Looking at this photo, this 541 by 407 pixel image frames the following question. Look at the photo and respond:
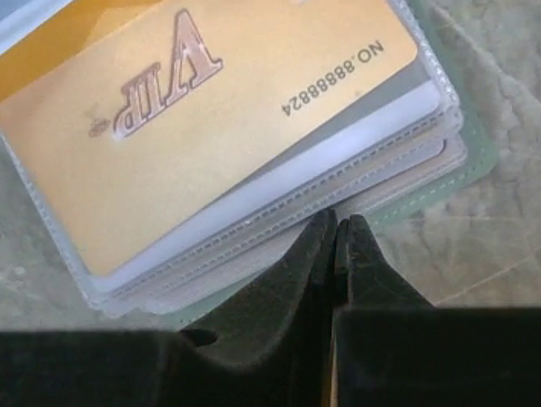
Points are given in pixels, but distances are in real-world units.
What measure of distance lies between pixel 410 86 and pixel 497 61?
0.141 feet

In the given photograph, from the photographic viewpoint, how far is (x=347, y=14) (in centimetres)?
12.0

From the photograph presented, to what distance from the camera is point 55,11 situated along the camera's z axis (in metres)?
0.14

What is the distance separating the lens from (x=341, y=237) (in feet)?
0.41

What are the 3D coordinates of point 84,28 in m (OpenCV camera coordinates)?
(-0.039, -0.038, 0.132)

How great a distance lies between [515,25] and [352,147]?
5.9 cm

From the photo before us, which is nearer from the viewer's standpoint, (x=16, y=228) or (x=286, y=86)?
(x=286, y=86)

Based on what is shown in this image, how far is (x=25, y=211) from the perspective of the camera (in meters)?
0.17

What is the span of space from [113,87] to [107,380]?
0.351 ft

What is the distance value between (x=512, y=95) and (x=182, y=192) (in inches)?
3.49

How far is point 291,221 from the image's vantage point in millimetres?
144

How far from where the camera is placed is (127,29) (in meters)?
0.13

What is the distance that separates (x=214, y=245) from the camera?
139mm

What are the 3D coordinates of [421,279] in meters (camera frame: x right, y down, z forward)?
(0.045, 0.023, 0.177)

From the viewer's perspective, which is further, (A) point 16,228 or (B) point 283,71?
(A) point 16,228

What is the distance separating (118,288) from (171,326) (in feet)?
0.15

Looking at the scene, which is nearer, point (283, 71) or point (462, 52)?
point (283, 71)

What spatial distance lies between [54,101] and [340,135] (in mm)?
62

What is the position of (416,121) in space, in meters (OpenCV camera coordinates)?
(0.031, -0.017, 0.123)

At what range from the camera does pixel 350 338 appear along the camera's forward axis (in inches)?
1.34

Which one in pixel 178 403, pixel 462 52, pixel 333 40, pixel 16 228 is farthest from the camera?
pixel 16 228

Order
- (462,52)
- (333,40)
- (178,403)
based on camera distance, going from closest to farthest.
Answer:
1. (178,403)
2. (333,40)
3. (462,52)

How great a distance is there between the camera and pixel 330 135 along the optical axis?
126mm
